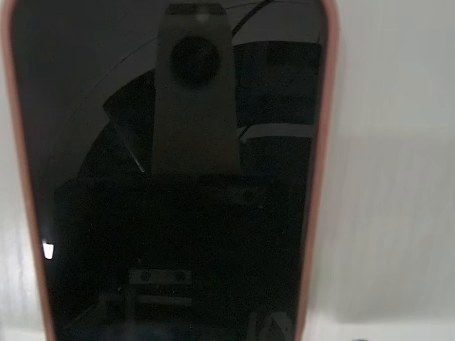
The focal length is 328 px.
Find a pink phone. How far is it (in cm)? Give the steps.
Position in the image: (168, 144)
Endpoints: (28, 218), (316, 216)
Size in the image = sqrt((316 - 28)**2 + (218 - 216)**2) = 288 px
Real size ~ 7.7 cm
Distance from the camera = focal length * real size / size in the image = 328 * 7.7 / 288 = 8.8 cm
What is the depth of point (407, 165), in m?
0.094
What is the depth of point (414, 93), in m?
0.088
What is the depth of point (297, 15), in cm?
7.4
